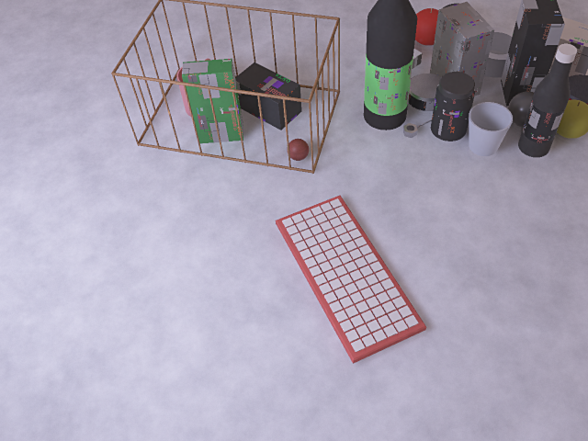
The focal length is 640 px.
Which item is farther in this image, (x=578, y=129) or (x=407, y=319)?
(x=578, y=129)

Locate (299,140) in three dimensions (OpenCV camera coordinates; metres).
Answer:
(0.012, -0.153, 1.218)

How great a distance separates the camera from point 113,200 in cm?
120.7

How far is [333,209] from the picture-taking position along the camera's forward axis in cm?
114.7

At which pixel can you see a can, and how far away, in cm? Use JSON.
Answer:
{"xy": [586, 90], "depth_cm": 126.5}

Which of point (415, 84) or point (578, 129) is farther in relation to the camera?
point (415, 84)

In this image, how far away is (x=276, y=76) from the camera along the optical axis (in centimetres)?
128.3

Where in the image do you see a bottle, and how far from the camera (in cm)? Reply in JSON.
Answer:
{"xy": [548, 106], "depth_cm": 111.0}

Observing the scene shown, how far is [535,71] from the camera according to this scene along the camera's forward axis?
1.225m

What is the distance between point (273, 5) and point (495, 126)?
0.650 metres

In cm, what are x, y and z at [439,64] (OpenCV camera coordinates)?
(30.2, -32.3, 131.6)

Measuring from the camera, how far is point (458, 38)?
120.8 centimetres

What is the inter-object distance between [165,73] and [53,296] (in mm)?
579

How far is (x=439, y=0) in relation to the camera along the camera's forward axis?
1.532 meters

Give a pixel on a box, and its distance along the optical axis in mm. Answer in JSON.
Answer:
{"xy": [220, 99], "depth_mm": 1194}

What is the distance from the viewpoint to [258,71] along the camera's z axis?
1296mm

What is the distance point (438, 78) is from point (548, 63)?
213 mm

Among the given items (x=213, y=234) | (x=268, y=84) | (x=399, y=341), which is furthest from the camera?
(x=268, y=84)

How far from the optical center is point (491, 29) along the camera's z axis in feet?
3.929

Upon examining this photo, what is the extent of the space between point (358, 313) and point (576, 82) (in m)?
0.691
